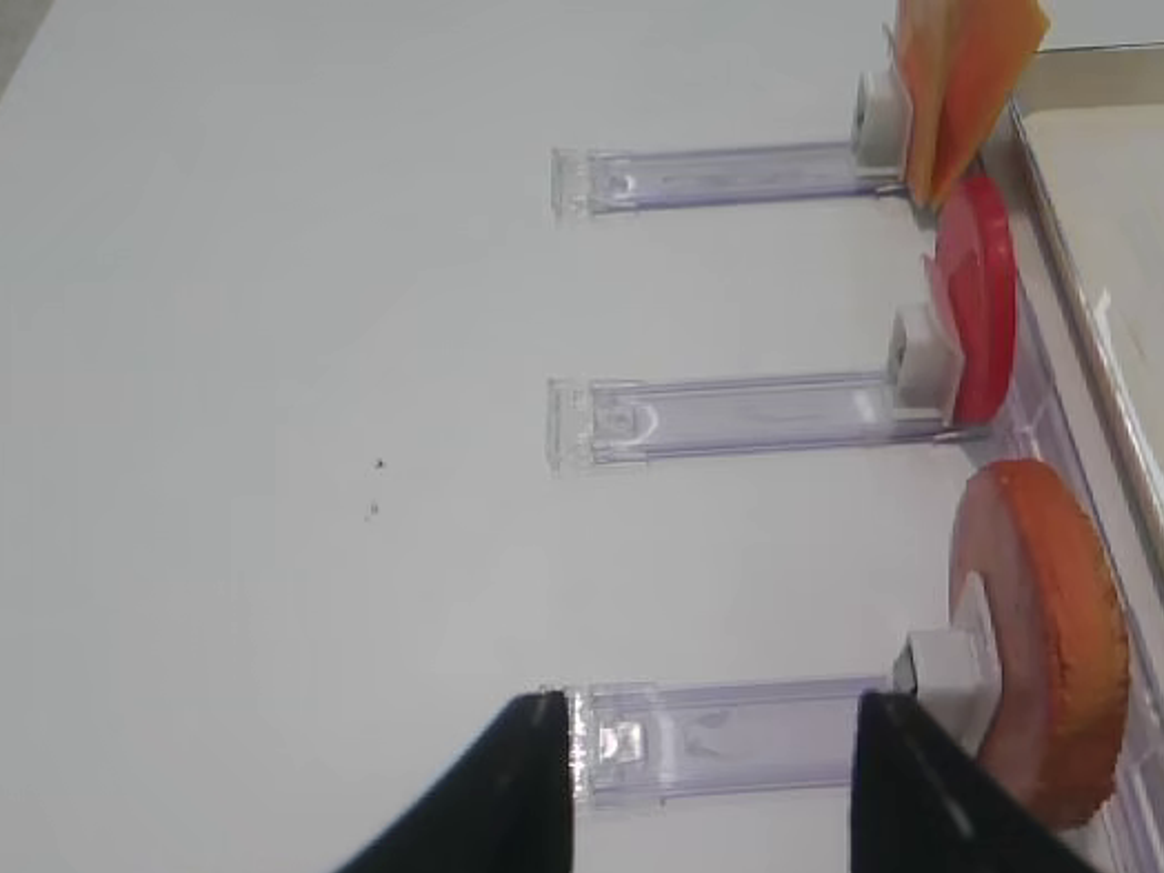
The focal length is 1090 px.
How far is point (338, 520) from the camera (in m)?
0.379
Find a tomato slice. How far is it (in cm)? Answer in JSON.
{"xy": [971, 267], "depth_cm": 34.7}
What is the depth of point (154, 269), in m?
0.457
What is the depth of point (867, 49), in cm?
52.9
